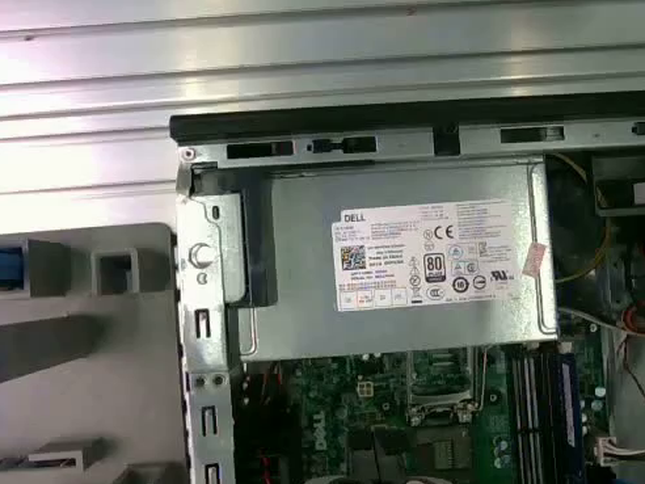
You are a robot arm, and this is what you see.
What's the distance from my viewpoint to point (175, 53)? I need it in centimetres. 39.2
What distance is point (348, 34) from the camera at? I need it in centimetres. 39.1
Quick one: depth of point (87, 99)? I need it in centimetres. 39.0
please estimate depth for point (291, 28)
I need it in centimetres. 39.2
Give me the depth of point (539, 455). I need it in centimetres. 34.4
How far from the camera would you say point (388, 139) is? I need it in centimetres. 21.3
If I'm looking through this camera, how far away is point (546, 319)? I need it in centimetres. 21.8
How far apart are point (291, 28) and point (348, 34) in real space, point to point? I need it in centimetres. 4.2
